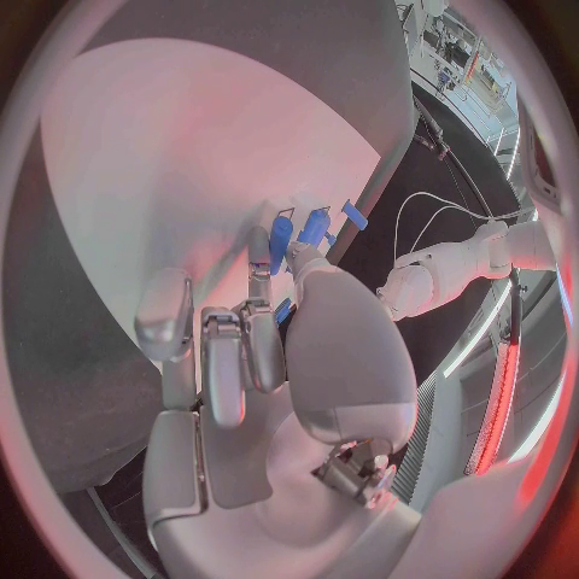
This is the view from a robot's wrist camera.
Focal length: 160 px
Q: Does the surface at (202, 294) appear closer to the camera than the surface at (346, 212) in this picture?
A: Yes.
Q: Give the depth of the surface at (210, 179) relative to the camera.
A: Approx. 6.9 cm.
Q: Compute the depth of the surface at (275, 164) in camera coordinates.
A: Approx. 9.4 cm.
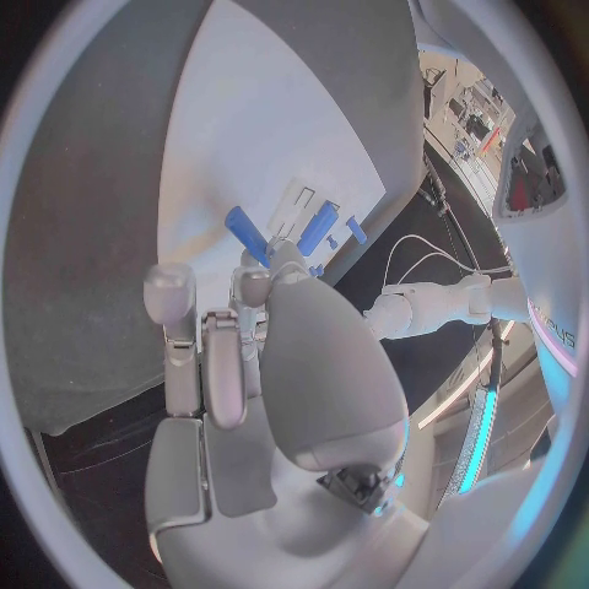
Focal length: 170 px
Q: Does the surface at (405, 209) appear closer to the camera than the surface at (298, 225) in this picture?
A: No.
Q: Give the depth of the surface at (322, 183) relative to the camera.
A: Approx. 16.8 cm.
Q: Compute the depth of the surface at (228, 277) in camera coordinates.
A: Approx. 19.7 cm.
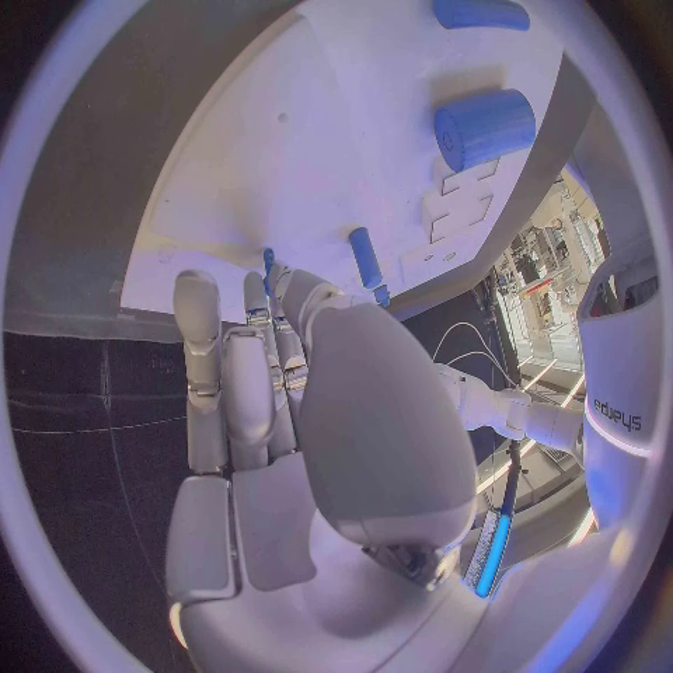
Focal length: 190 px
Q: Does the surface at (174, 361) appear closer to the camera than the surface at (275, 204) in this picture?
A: No.
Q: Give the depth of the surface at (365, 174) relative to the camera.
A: Approx. 10.9 cm.
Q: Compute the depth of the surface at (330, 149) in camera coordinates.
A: Approx. 8.7 cm.
